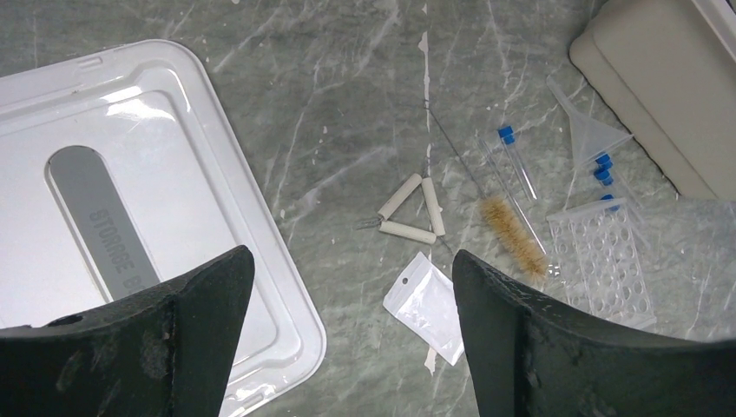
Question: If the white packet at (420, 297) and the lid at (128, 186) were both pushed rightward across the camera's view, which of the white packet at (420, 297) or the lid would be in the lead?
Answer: the white packet

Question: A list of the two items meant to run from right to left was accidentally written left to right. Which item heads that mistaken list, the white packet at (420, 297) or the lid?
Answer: the lid

